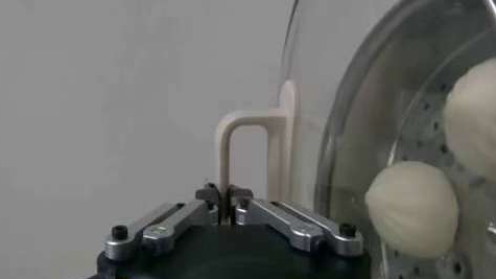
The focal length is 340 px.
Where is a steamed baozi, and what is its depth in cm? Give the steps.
Pixel: (411, 200)
Endpoints: (411, 162), (411, 255)
Span in the image = 255 − 162 = 93 px
Actual span ≈ 7.2 cm
Depth = focal length × actual span ÷ span in the image = 340 × 7.2 ÷ 93 = 26.3 cm
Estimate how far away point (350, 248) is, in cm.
15.4
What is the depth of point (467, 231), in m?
0.242
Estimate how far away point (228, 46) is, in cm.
50.7
